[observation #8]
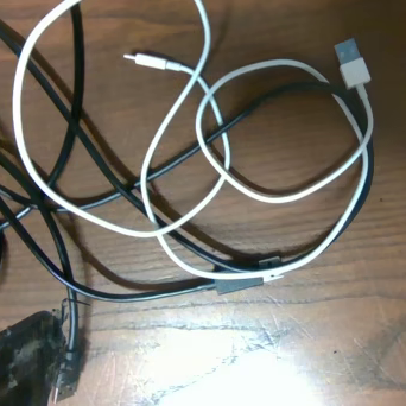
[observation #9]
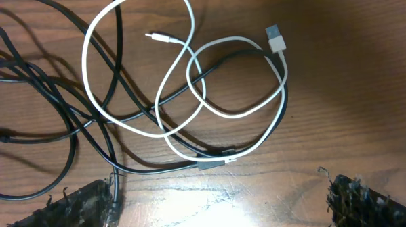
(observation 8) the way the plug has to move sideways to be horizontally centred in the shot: left.
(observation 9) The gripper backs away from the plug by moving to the left.
